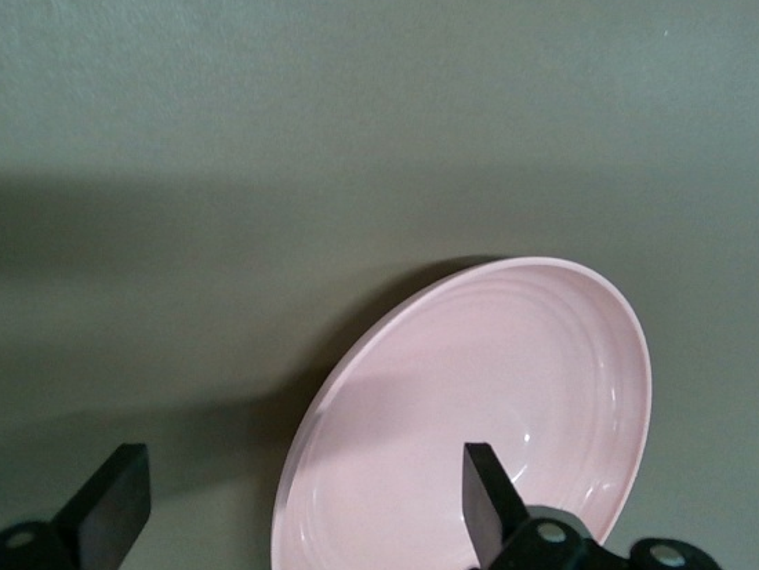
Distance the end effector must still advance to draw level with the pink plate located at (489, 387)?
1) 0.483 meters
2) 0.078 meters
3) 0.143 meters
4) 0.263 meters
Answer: 2)
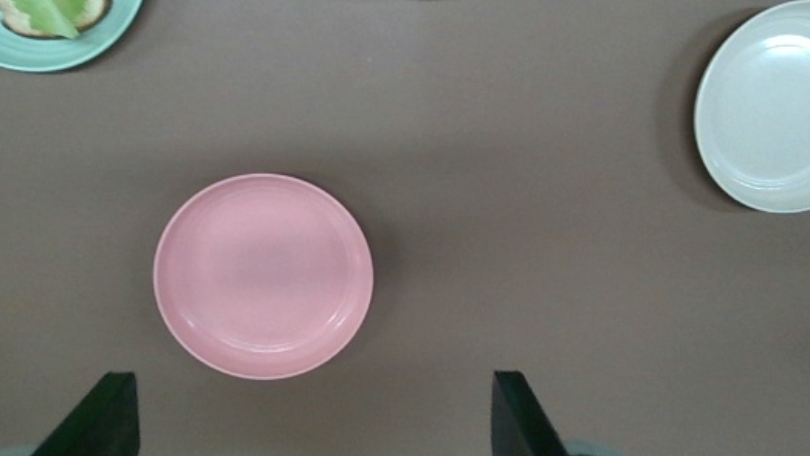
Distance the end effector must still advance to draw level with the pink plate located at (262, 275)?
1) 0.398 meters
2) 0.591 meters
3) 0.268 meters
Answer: 1)
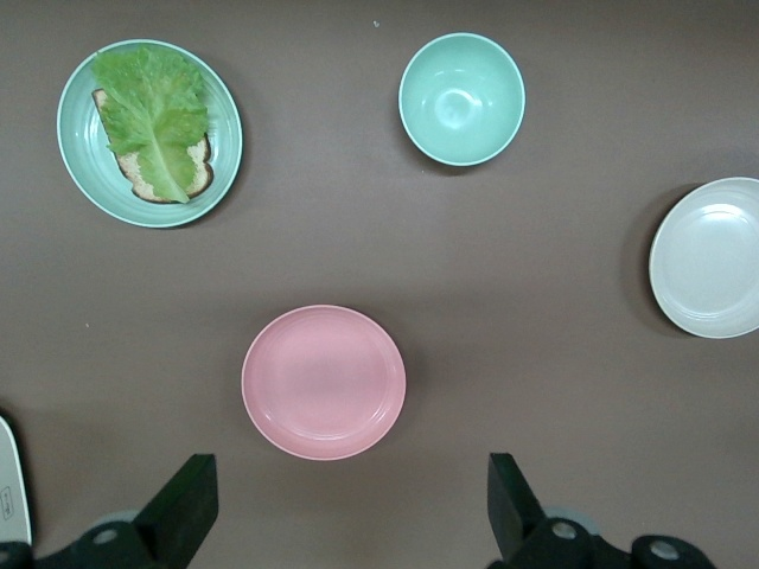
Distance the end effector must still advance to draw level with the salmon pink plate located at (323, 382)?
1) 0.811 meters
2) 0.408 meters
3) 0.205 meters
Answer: 2)
